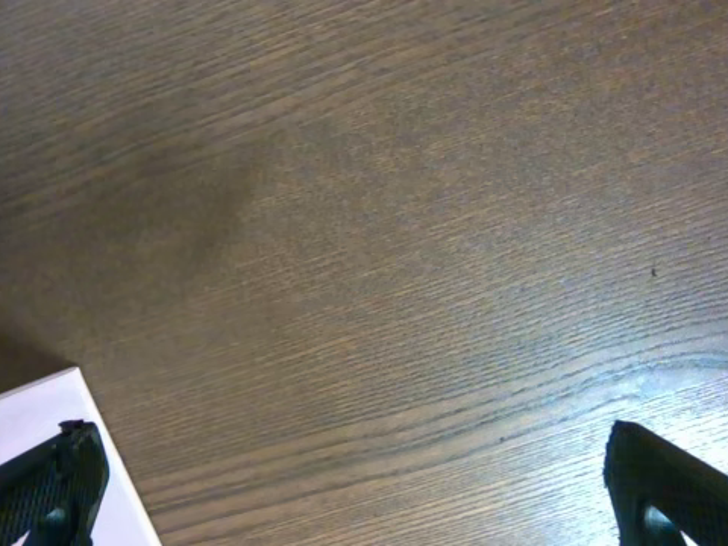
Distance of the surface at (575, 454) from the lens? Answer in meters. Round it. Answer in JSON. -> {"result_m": 0.23}
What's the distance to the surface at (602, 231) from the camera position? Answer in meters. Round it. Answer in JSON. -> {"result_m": 0.22}
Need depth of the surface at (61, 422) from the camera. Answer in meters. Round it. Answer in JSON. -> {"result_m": 0.22}
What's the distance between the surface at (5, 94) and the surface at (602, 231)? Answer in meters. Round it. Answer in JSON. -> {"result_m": 0.28}
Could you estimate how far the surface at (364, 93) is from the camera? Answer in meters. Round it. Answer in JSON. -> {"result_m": 0.22}
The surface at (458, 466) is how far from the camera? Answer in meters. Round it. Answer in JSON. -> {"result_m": 0.23}
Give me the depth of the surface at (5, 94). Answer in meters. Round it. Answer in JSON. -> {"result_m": 0.22}
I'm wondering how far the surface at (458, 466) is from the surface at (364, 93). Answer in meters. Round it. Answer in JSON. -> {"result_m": 0.18}
